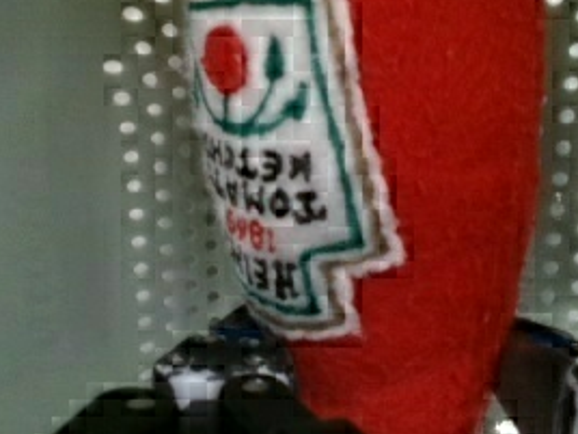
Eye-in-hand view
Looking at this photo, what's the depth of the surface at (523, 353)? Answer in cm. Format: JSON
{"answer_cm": 14}
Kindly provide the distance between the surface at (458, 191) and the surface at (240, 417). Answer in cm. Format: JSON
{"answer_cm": 6}
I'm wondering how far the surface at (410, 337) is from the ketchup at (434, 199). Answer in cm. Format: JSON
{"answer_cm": 3}
